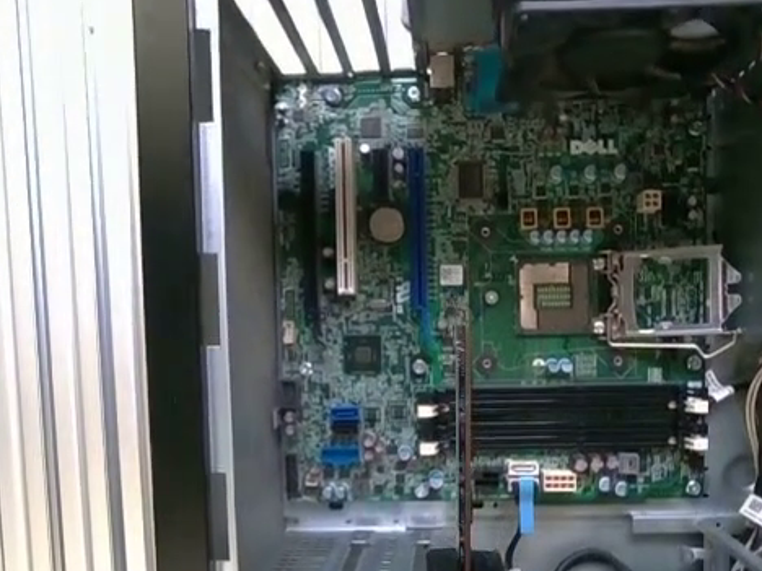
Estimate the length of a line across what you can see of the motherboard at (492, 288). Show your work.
Actual size ~ 24.5 cm
Edges: (281, 291), (725, 286)
Size in pixels = sqrt((725 - 281)**2 + (291 - 286)**2) = 444 px
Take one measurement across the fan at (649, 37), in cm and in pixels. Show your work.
Actual size ~ 9.5 cm
Edges: (502, 37), (753, 37)
Size in pixels = 753 - 502 = 251 px
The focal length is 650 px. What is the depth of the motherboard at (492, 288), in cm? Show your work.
Depth = focal length * actual size / size in pixels = 650 * 24.5 / 444 = 35.9 cm
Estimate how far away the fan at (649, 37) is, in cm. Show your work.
Depth = focal length * actual size / size in pixels = 650 * 9.5 / 251 = 24.6 cm
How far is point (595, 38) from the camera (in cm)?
25.0
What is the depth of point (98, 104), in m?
0.382
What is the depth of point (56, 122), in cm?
38.4
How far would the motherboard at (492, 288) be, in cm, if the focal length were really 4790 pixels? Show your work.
Depth = focal length * actual size / size in pixels = 4790 * 24.5 / 444 = 264.3 cm
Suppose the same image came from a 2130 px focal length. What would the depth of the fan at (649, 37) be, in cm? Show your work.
Depth = focal length * actual size / size in pixels = 2130 * 9.5 / 251 = 80.6 cm
